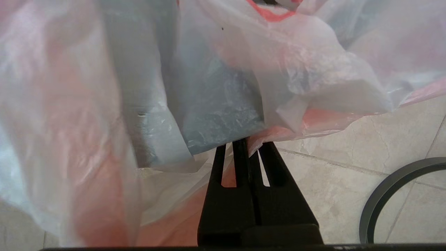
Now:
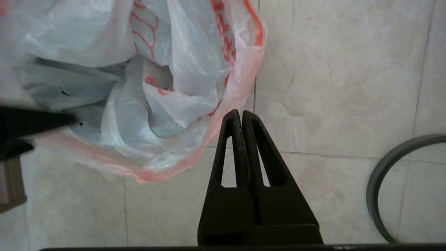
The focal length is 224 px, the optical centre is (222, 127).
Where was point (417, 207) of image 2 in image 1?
[406, 230]
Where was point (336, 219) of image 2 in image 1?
[324, 235]
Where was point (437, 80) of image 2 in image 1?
out of view
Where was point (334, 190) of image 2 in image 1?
[331, 203]
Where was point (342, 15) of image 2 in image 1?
out of view
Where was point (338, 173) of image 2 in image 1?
[340, 185]
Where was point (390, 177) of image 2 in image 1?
[392, 196]
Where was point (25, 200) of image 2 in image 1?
out of view
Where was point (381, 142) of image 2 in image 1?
[394, 157]
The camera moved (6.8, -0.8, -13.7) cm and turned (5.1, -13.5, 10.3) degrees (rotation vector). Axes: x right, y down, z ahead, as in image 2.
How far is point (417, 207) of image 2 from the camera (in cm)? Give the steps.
In image 1: (406, 230)
Lens distortion: small
Corrected for the turn = (406, 230) rotated by (-5.1, 13.5, -10.3) degrees = (558, 238)
Disparity in x = 558 - 417 = 141 px
Pixels from centre = 558 - 222 = 336 px
Depth = (focal length · move right - pixels from centre · move ahead) / disparity = (224 · 6.8 - 336 · (-13.7)) / 141 = (1523.2 - (-4603.2)) / 141 = 6126.4 / 141 = 43.4 cm
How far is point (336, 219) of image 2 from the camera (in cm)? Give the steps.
In image 1: (324, 235)
Lens distortion: small
Corrected for the turn = (324, 235) rotated by (-5.1, 13.5, -10.3) degrees = (430, 252)
Disparity in x = 430 - 336 = 94 px
Pixels from centre = 430 - 222 = 208 px
Depth = (focal length · move right - pixels from centre · move ahead) / disparity = (224 · 6.8 - 208 · (-13.7)) / 94 = (1523.2 - (-2849.6)) / 94 = 4372.8 / 94 = 46.5 cm
